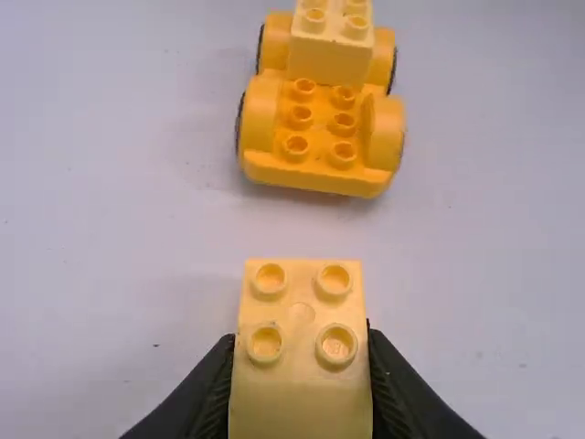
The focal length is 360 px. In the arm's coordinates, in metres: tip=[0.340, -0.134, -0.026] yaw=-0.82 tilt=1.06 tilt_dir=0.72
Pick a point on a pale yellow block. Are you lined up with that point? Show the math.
Pale yellow block: pixel (303, 316)
Where the gripper would land if lowered vertically: (302, 352)
Offset right in the picture: about 0.000 m
Offset up in the picture: about 0.007 m
Picture right, in the arm's axes = (cos(yaw), sin(yaw)) = (cos(-0.82), sin(-0.82)) = (0.682, -0.731)
Picture up, in the arm's axes = (-sin(yaw), cos(yaw)) = (0.731, 0.682)
Move = offset right * picture right + offset up * picture up = 0.000 * (0.682, -0.731) + 0.007 * (0.731, 0.682) = (0.005, 0.005) m
Goal = tip + move = (0.340, -0.134) + (0.005, 0.005) = (0.345, -0.129) m
Length of the move = sqrt(0.005^2 + 0.005^2) = 0.007 m
Lined up (within 0.02 m)? 0.007 < 0.02, so yes
